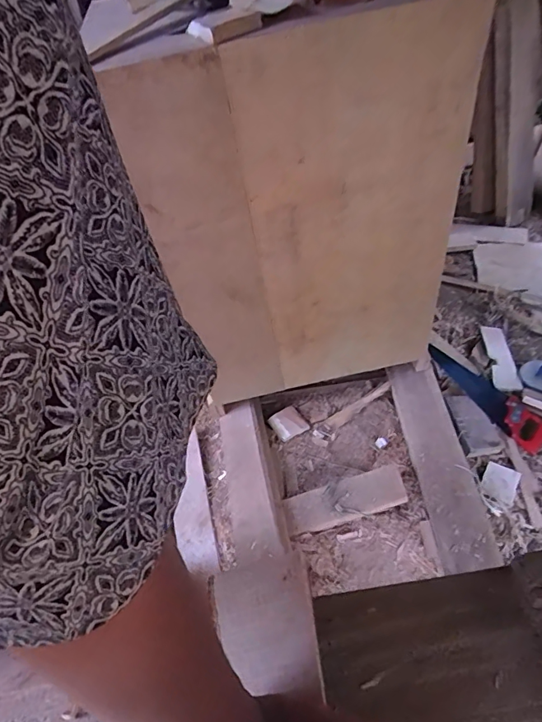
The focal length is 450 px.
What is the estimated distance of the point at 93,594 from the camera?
0.162m

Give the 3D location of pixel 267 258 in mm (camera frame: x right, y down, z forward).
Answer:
(-6, -206, 902)

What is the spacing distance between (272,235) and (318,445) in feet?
2.233

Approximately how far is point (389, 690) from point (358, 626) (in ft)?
0.161

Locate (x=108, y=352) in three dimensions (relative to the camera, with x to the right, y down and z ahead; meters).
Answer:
(-0.057, -0.003, 0.158)

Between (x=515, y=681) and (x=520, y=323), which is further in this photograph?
(x=520, y=323)

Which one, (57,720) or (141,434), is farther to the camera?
(57,720)

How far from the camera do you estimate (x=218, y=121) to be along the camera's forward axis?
76.0cm

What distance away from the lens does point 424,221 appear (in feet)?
3.328

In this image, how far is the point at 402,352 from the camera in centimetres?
131.9

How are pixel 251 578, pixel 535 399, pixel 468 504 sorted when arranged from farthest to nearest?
pixel 535 399, pixel 468 504, pixel 251 578

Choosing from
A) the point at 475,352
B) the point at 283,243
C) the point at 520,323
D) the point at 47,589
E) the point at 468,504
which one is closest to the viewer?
the point at 47,589

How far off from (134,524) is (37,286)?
9.4cm

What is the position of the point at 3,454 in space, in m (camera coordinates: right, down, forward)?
(-0.079, 0.027, 0.132)

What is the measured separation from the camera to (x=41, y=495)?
13.5cm

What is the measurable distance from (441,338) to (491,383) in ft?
0.900

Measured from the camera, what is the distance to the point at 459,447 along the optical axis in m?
1.270

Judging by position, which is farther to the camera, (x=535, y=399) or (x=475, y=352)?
(x=475, y=352)

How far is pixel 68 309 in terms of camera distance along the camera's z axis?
0.414 ft

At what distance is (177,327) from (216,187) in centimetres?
71.9

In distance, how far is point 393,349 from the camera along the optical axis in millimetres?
1304

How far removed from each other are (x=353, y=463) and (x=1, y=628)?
3.884 ft

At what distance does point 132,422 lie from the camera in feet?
0.541
